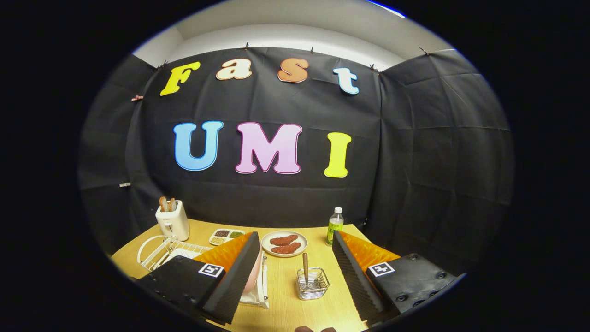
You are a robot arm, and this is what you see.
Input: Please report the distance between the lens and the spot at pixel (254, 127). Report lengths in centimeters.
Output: That's 73.3 cm.
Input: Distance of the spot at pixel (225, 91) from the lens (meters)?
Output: That's 0.671 m.
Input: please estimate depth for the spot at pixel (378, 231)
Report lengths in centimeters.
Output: It's roughly 86.1 cm from the lens.
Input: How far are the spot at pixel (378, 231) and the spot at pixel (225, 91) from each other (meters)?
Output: I'd say 1.407 m.
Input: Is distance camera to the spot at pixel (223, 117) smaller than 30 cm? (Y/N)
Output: N.
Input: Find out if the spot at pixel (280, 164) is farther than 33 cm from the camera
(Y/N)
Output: Y.
